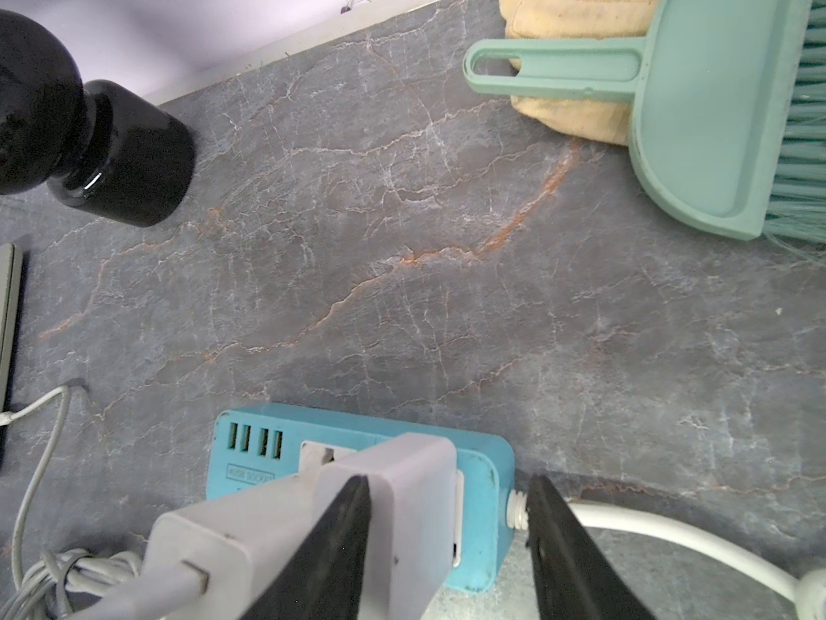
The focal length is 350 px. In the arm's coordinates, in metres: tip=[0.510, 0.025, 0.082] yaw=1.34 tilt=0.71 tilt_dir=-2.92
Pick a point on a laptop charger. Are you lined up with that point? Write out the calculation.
Laptop charger: at (408, 471)
Going straight down, the gripper lands at: (482, 464)
Error right in the image: about -0.009 m
Error up in the image: about 0.008 m, ignoring height (the point only appears below the landing spot because of the viewpoint)
Image right, in the arm's axes = (cos(yaw), sin(yaw)) = (cos(1.34), sin(1.34)) = (0.229, 0.973)
Image up, in the arm's axes = (-sin(yaw), cos(yaw)) = (-0.973, 0.229)
Move = error right * image right + error up * image up = -0.009 * (0.229, 0.973) + 0.008 * (-0.973, 0.229) = (-0.010, -0.007) m
Target = tip + move = (0.510, 0.025) + (-0.010, -0.007) = (0.500, 0.018) m
Length of the move = sqrt((-0.010)^2 + (-0.007)^2) = 0.012 m
Lined up (within 0.02 m)? 0.012 < 0.02, so yes
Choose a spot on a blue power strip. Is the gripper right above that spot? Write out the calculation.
Blue power strip: at (354, 425)
Going straight down, the gripper lands at: (482, 464)
Error right in the image: about -0.066 m
Error up in the image: about 0.008 m
Image right, in the arm's axes = (cos(yaw), sin(yaw)) = (cos(1.34), sin(1.34)) = (0.229, 0.973)
Image up, in the arm's axes = (-sin(yaw), cos(yaw)) = (-0.973, 0.229)
Move = error right * image right + error up * image up = -0.066 * (0.229, 0.973) + 0.008 * (-0.973, 0.229) = (-0.023, -0.062) m
Target = tip + move = (0.510, 0.025) + (-0.023, -0.062) = (0.487, -0.037) m
Length of the move = sqrt((-0.023)^2 + (-0.062)^2) = 0.066 m
Lined up (within 0.02 m)? 0.066 >= 0.02, so no
